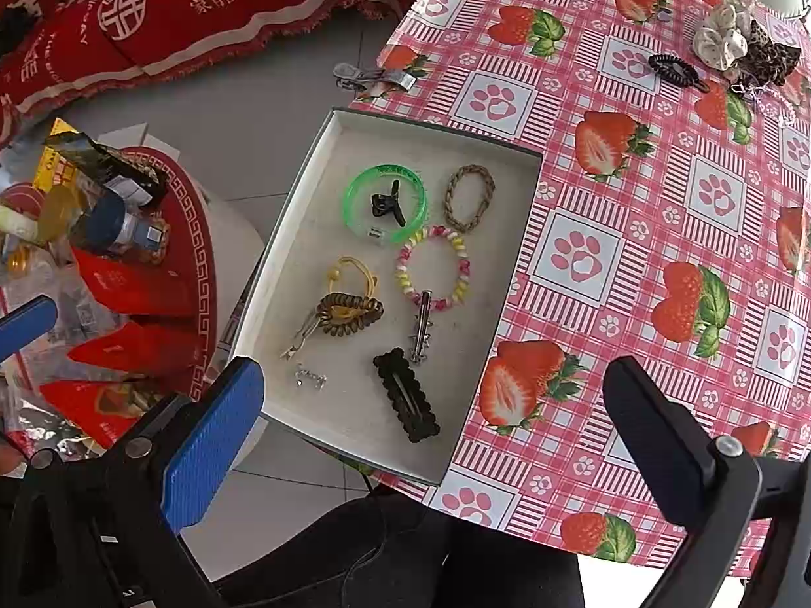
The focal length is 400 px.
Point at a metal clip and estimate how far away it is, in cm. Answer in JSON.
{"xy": [418, 353], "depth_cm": 32.6}
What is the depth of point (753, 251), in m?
0.317
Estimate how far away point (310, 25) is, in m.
1.007
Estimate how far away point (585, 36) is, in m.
0.406
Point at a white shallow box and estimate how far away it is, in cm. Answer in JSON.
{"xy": [349, 415], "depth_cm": 32.3}
